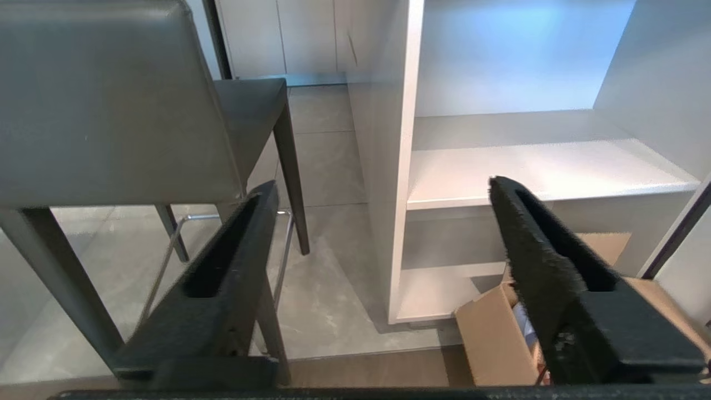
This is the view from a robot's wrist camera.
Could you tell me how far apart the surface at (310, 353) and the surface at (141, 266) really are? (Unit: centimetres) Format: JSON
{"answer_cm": 65.1}
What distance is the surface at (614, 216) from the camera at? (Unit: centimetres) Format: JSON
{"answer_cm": 87.4}
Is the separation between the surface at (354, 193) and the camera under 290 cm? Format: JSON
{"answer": true}
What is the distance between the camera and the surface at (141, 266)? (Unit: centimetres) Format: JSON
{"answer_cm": 114.4}
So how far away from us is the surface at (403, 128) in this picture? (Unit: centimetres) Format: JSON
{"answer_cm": 53.2}
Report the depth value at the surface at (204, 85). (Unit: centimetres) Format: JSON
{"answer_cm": 42.4}
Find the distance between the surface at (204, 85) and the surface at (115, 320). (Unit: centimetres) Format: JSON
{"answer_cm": 88.5}
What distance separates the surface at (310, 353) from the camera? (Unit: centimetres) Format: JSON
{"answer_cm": 90.3}
